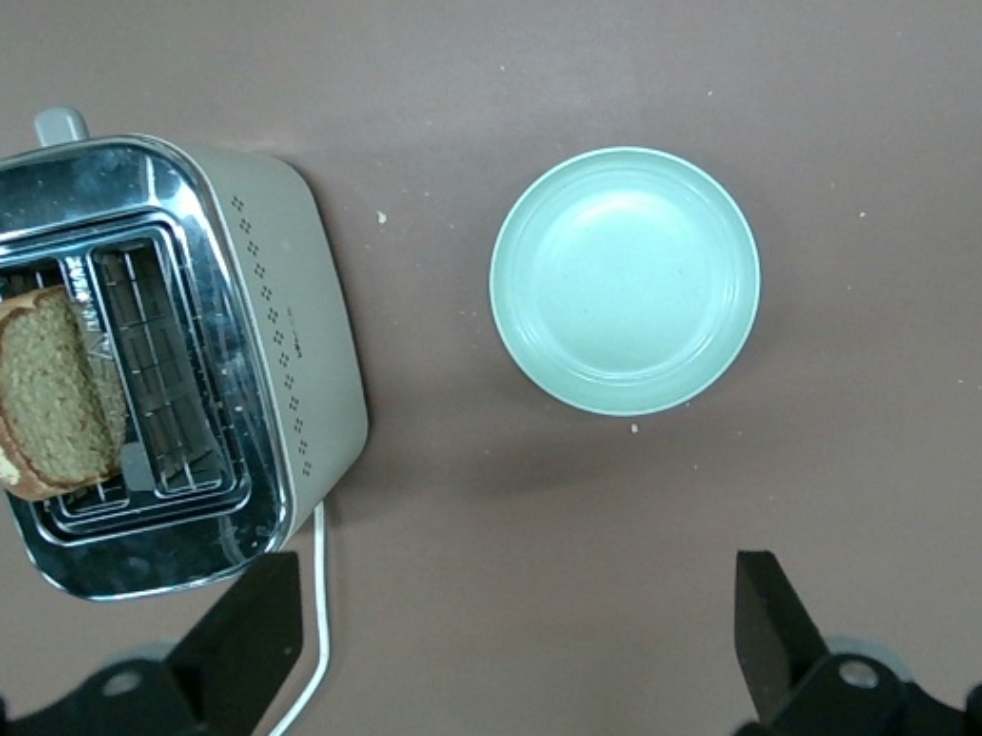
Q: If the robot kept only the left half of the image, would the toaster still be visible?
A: Yes.
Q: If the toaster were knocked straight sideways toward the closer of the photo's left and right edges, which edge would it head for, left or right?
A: Left.
